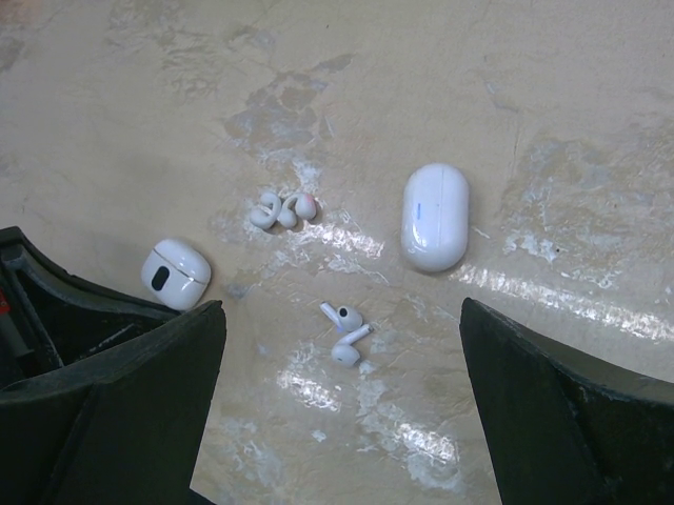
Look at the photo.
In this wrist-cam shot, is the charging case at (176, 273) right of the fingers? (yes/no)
No.
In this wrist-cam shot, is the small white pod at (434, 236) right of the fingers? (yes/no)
Yes.
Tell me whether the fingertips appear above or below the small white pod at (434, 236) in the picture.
Below.
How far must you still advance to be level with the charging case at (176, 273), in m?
0.100 m.
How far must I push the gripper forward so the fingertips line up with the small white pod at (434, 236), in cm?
8.4 cm.
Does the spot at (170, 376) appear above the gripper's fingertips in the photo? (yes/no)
No.
